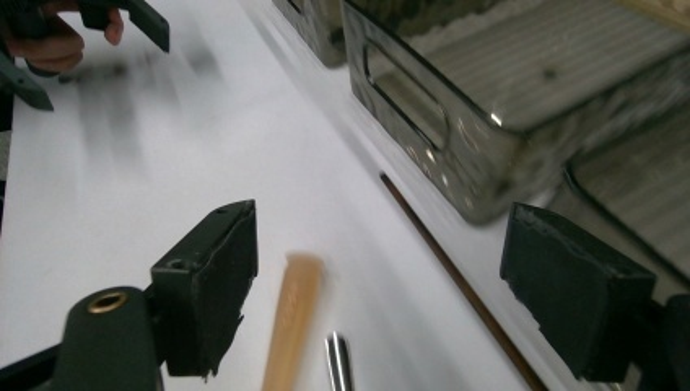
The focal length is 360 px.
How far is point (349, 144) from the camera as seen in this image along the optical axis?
246mm

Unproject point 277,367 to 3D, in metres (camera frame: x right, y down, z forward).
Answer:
(-0.030, 0.077, 0.159)

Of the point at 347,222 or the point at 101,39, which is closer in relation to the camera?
the point at 347,222

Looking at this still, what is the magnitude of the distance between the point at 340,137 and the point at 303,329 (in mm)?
133

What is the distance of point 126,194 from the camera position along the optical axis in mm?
248

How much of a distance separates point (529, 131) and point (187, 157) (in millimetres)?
225

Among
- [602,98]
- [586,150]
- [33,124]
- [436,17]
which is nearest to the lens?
[602,98]

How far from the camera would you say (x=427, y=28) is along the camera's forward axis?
27.9 cm

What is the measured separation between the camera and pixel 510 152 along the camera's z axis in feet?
0.477

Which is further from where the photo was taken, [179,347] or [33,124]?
[33,124]

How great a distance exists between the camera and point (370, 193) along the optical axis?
8.65 inches

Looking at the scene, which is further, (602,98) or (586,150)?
(586,150)

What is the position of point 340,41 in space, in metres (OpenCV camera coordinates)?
(-0.003, -0.122, 0.280)

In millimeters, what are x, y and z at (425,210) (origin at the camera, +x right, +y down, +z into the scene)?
(47, 9, 207)

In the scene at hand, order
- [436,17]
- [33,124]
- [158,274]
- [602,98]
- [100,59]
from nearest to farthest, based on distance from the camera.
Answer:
[158,274]
[602,98]
[436,17]
[33,124]
[100,59]

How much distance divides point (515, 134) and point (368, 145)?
11.8 cm

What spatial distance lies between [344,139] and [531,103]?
5.24 inches

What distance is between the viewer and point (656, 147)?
209 millimetres

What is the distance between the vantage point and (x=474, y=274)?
182 millimetres

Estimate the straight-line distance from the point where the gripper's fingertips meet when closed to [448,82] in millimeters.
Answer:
81

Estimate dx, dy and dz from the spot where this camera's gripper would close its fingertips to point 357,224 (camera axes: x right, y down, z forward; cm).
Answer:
(-0.2, 1.0, 9.7)

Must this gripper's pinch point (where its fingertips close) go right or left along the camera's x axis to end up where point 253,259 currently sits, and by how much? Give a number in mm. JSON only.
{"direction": "left", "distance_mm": 32}

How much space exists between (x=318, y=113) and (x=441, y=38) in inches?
4.83

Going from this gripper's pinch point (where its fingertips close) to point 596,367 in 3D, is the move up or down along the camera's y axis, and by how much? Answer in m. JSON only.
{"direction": "down", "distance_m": 0.026}

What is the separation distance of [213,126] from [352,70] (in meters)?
0.116

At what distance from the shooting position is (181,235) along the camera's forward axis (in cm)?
22.1

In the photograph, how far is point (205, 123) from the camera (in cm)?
28.0
